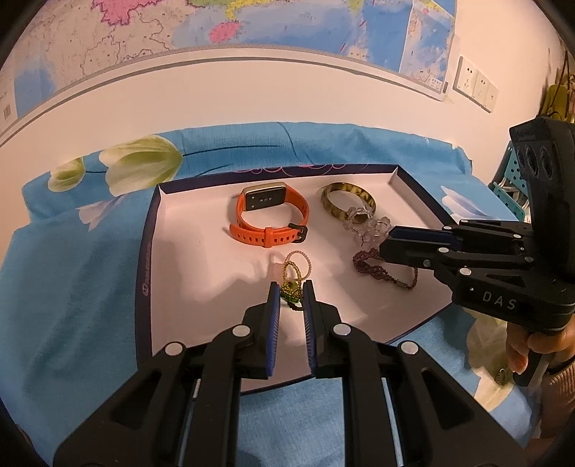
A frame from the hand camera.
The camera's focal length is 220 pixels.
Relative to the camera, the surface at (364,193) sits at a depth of 24cm.
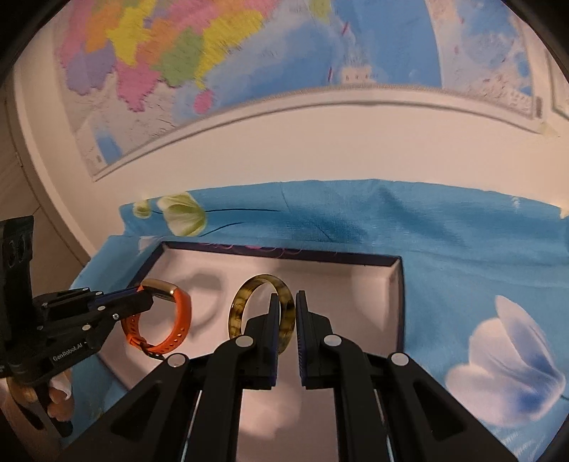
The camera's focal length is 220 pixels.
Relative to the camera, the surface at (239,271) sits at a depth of 23cm.
